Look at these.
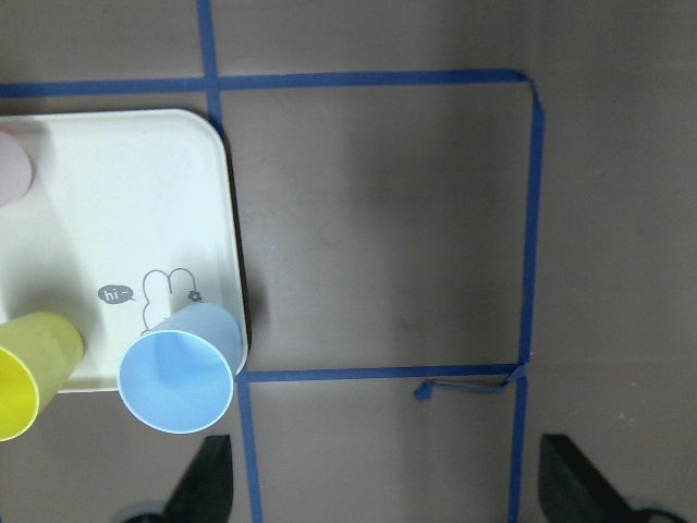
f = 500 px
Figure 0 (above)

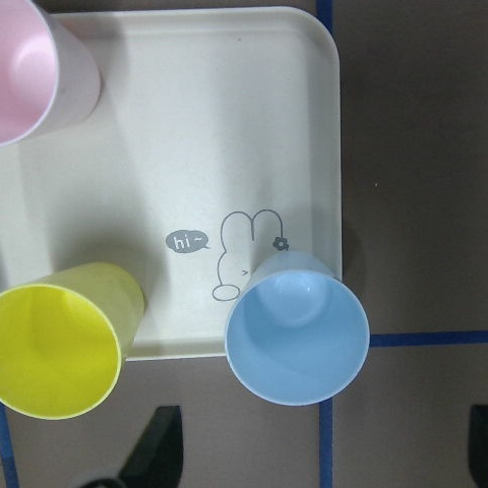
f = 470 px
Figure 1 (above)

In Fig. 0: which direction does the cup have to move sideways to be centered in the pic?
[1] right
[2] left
[1] right
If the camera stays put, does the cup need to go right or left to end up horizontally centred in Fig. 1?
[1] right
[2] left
[1] right
